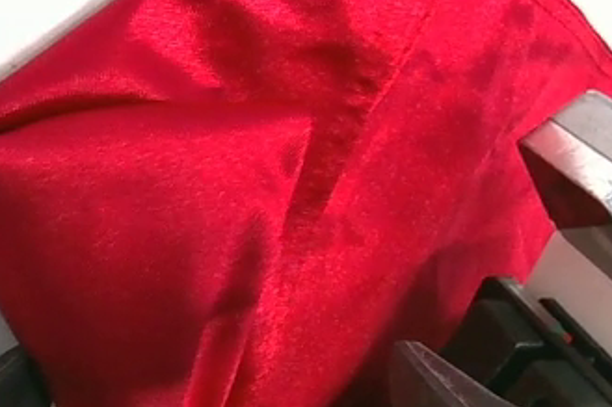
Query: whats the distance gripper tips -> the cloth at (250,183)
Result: 3.6cm
